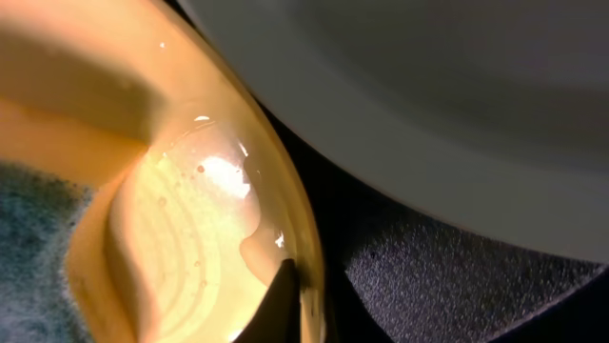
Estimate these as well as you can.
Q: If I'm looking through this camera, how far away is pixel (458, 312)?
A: Pixel (458, 312) sits about 0.100 meters away.
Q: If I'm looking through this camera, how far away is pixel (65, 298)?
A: Pixel (65, 298) sits about 0.113 meters away.
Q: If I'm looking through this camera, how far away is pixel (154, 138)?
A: Pixel (154, 138) sits about 0.090 meters away.
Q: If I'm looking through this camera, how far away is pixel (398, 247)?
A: Pixel (398, 247) sits about 0.092 meters away.
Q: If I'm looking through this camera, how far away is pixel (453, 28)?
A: Pixel (453, 28) sits about 0.064 meters away.
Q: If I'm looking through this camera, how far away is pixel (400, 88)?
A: Pixel (400, 88) sits about 0.068 meters away.
